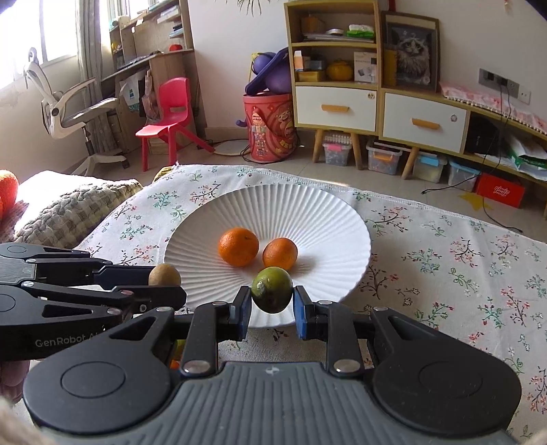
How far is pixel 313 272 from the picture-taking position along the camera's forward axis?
24.0 cm

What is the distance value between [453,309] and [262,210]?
253 mm

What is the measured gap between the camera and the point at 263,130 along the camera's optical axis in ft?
3.855

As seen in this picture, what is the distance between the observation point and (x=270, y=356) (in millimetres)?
193

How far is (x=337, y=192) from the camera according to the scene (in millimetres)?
371

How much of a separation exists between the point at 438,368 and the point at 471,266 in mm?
282

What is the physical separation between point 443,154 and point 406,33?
0.592 metres

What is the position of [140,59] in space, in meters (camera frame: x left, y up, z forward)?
(0.887, 1.176, 1.261)

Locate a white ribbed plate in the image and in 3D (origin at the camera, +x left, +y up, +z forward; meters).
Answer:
(324, 212), at (-0.062, 0.024, 0.292)

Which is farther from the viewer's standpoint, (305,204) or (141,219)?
(141,219)

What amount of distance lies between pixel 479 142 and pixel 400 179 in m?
0.430

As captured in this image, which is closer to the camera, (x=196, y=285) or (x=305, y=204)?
(x=196, y=285)

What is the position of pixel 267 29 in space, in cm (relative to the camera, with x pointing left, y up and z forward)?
(2.2, 109.3, 104.7)

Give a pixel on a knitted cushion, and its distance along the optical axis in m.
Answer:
(68,208), 0.354 m

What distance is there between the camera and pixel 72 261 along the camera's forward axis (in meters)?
0.138

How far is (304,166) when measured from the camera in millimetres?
1201

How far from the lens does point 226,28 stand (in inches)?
44.42

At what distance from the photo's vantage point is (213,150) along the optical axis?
1432mm

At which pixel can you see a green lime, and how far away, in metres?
[271,289], 0.134 metres
